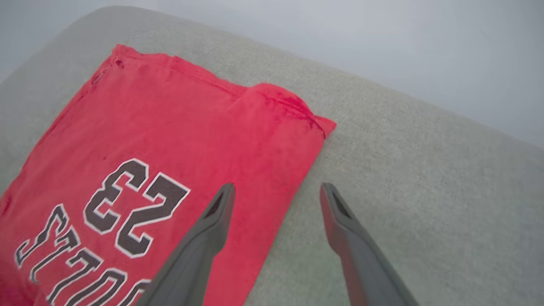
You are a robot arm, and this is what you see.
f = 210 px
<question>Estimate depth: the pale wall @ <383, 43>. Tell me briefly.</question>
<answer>Approximately 36.4 cm.</answer>
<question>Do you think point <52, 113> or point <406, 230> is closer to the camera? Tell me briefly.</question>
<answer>Point <406, 230>, it seems.</answer>
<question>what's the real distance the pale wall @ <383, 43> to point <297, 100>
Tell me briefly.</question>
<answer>Approximately 23.3 cm.</answer>
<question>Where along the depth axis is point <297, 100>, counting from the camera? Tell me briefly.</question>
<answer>25.9 cm.</answer>
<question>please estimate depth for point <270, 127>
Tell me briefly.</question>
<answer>Somewhere near 25.1 cm.</answer>
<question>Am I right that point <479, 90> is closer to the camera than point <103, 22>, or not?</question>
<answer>yes</answer>
